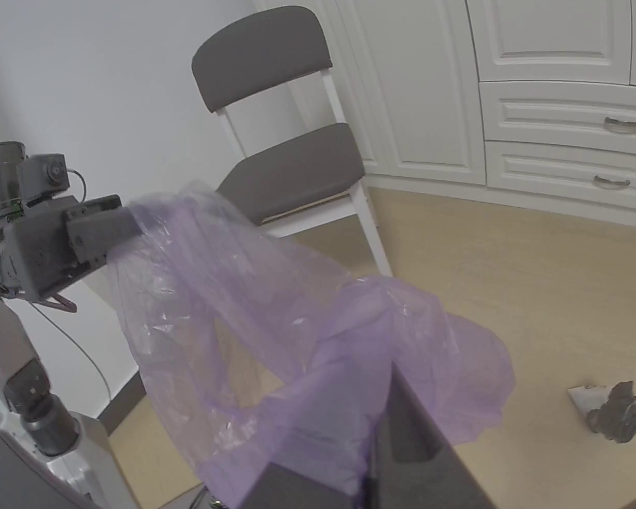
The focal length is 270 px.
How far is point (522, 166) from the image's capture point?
64.2 cm

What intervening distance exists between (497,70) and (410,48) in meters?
0.26

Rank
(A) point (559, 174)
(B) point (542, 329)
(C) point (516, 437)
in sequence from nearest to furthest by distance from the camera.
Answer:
1. (C) point (516, 437)
2. (B) point (542, 329)
3. (A) point (559, 174)

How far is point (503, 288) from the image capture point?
2.016 ft

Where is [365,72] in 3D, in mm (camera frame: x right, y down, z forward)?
(145, -608, 765)

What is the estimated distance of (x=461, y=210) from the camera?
876 mm

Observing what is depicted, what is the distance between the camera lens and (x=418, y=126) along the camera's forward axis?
31.42 inches

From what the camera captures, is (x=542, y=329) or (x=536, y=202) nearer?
(x=542, y=329)

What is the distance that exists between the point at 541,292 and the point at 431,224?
1.453 ft

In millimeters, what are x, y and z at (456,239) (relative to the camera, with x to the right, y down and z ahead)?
(450, -42, 799)

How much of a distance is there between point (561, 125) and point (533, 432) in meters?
0.74

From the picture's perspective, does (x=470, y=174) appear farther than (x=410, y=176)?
No

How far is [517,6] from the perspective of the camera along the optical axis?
34.5 centimetres

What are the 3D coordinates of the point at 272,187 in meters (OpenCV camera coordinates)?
(-0.094, -0.133, 0.533)

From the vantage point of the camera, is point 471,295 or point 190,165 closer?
point 471,295

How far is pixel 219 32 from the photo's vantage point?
56.9 centimetres

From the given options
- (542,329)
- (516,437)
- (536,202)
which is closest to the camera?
(516,437)

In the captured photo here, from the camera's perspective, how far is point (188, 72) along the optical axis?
94.5 centimetres

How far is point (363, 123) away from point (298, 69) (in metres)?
0.40

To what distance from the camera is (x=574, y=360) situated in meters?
0.41

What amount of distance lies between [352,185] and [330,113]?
71.8cm

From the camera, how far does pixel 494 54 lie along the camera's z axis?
0.47 metres

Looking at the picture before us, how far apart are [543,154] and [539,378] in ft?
1.98
